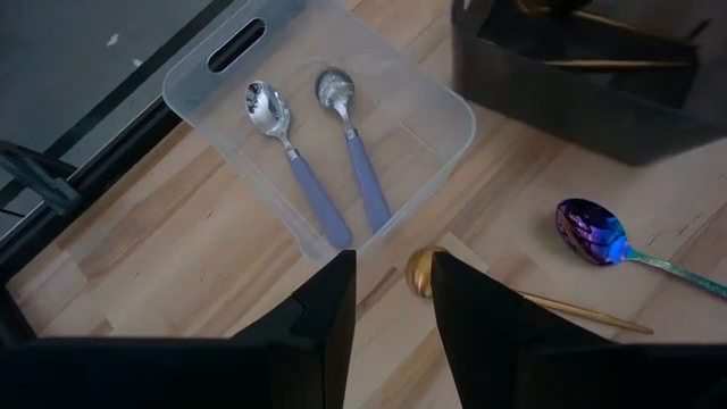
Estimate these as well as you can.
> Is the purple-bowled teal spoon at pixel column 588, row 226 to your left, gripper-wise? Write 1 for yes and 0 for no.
0
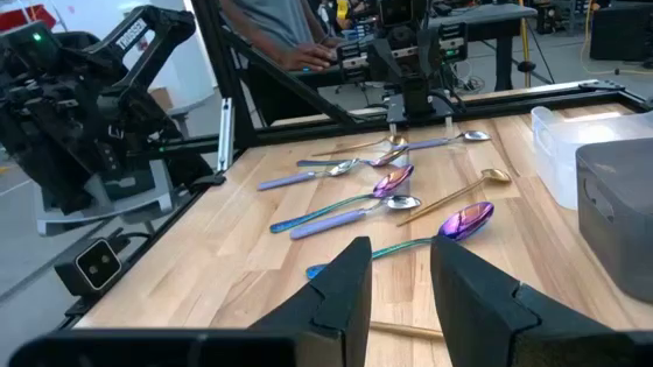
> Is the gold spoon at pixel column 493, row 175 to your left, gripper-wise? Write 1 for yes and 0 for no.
0
